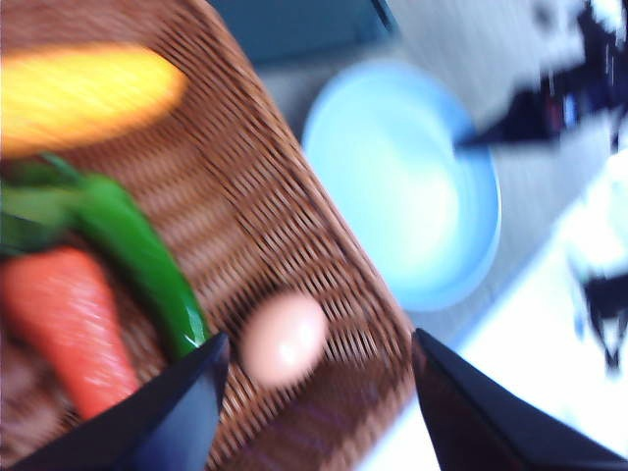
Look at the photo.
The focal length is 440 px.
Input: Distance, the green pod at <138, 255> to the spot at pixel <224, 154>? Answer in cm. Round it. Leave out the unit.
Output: 9
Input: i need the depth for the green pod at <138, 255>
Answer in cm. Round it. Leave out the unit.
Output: 22
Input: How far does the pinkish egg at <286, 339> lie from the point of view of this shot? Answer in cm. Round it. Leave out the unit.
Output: 25
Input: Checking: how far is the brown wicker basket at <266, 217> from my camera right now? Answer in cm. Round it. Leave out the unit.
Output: 29
